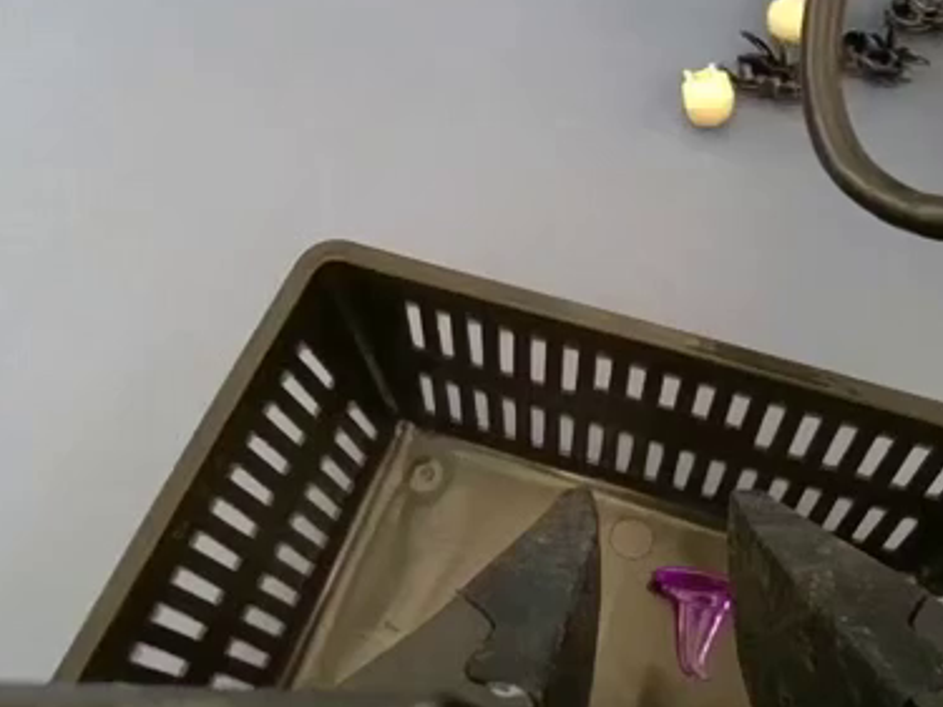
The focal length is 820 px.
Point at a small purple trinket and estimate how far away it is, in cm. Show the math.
Pixel: (697, 590)
Edge pixels: (691, 569), (691, 675)
Apparent size = 675 − 569 = 106 px
True size ≈ 2.2 cm
Distance from the camera = focal length × true size ÷ apparent size = 820 × 2.2 ÷ 106 = 17.0 cm
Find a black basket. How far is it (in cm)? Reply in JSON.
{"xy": [642, 406], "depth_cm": 16.5}
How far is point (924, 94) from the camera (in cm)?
25.2
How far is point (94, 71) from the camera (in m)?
0.265
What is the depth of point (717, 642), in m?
0.176
